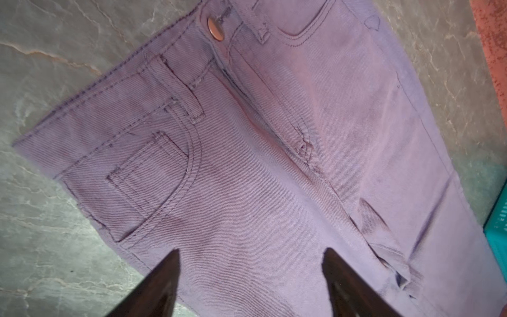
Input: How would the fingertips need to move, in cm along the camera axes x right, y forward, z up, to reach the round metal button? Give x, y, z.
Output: (-3.5, 6.8, 16.3)
